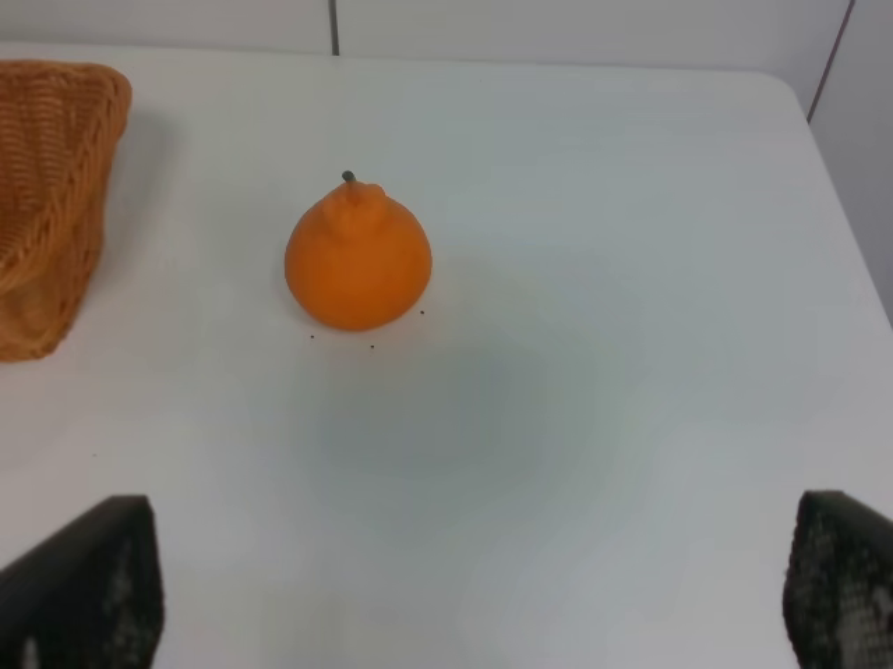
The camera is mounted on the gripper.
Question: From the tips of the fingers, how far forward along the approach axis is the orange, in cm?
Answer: around 32.9cm

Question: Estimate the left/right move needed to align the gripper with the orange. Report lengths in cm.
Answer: 4.9cm to the left

